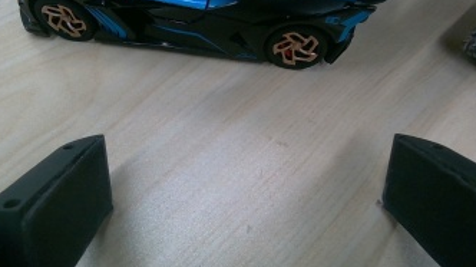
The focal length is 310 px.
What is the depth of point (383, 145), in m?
0.11
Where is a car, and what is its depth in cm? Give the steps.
Position in the image: (156, 2)
Opposite edges: (20, 12), (372, 12)
Size in the image = 372 - 20 = 352 px
True size: about 12.9 cm
Distance from the camera = focal length * true size / size in the image = 310 * 12.9 / 352 = 11.4 cm
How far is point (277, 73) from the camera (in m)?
0.12
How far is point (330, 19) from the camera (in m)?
0.10
